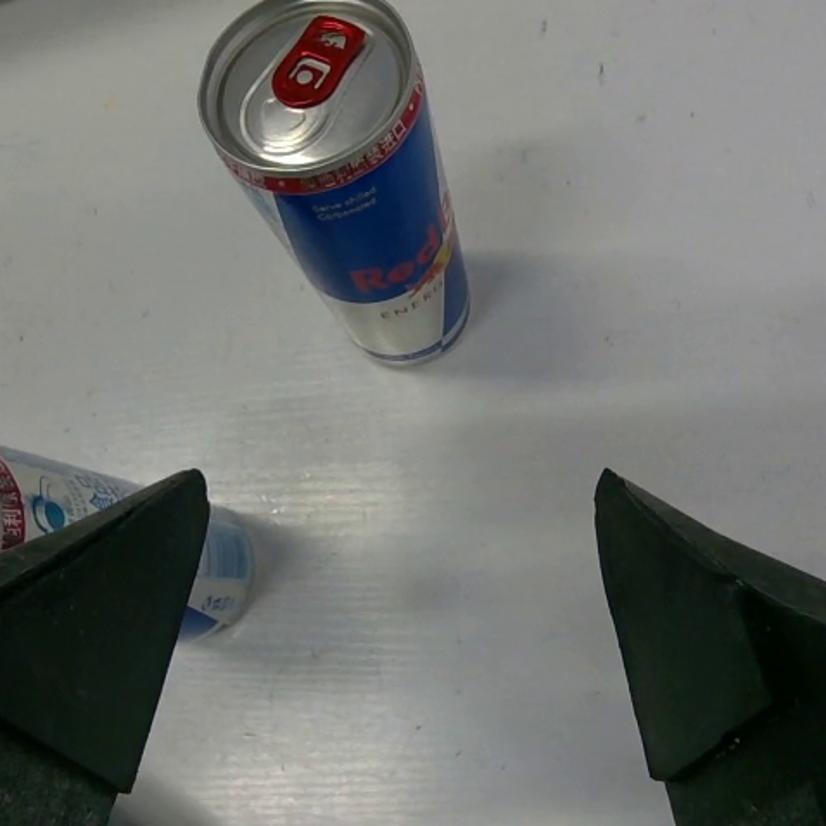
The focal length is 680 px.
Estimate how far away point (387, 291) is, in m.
0.206
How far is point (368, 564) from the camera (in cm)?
25.7
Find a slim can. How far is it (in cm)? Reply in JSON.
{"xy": [313, 92], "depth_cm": 15.3}
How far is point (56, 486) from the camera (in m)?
0.157
